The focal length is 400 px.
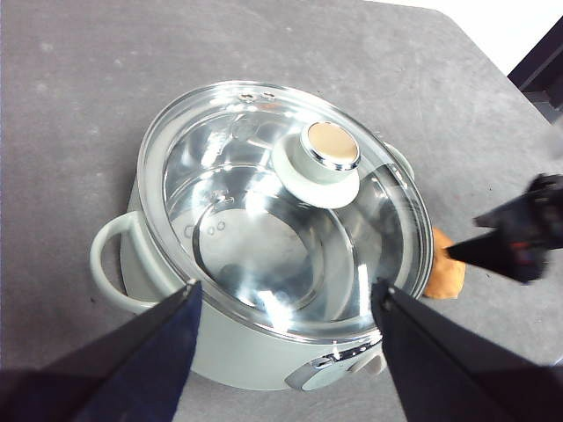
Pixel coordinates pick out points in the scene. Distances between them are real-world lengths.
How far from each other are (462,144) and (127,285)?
0.605 metres

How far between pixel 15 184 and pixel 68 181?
44 millimetres

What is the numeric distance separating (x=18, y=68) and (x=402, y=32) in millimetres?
730

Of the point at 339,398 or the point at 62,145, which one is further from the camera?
the point at 62,145

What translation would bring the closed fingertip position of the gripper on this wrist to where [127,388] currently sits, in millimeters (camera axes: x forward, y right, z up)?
(-50, -33, -9)

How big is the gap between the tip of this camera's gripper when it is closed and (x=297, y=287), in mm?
276

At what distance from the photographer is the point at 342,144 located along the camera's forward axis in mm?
278

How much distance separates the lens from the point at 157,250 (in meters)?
0.251

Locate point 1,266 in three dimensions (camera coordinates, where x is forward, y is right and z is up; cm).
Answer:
(33.3, -23.8, -4.6)

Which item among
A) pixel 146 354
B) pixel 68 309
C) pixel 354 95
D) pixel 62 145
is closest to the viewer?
pixel 146 354

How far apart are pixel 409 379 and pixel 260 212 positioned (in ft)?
1.137

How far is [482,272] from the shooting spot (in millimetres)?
542

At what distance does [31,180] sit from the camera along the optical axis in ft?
1.267

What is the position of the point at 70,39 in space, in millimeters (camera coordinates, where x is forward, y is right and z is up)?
(513, -278, 221)

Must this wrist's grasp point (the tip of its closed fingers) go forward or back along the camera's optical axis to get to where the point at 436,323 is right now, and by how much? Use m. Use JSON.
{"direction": "back", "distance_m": 0.036}

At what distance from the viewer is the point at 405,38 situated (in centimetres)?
86.1

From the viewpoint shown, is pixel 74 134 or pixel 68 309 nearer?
pixel 68 309

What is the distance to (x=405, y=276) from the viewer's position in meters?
0.322

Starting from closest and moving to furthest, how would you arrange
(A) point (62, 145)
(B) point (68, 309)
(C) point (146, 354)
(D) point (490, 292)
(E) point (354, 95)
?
(C) point (146, 354) → (B) point (68, 309) → (A) point (62, 145) → (D) point (490, 292) → (E) point (354, 95)

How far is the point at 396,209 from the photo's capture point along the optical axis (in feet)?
1.213

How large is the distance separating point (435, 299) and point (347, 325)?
0.256m

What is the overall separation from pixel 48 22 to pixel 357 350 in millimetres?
551

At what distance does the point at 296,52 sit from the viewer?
0.674 metres

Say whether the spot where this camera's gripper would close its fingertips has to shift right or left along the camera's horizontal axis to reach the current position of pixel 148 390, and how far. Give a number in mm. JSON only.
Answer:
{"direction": "left", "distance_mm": 32}

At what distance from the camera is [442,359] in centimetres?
8.6

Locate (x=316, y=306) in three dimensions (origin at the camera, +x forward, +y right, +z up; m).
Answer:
(0.379, 0.027, -0.090)

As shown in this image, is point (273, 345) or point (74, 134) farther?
point (74, 134)
